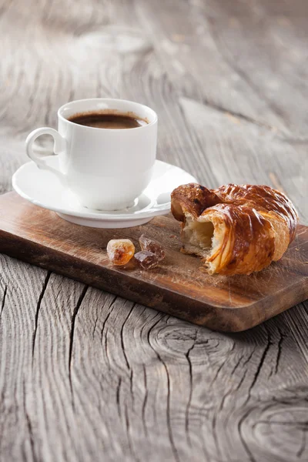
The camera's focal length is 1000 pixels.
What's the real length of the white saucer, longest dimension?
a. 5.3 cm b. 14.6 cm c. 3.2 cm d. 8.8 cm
b. 14.6 cm
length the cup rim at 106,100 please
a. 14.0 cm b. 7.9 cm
b. 7.9 cm
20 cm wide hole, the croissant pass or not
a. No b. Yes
b. Yes
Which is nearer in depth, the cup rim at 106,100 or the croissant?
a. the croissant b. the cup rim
a. the croissant
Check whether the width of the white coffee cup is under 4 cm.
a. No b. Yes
a. No
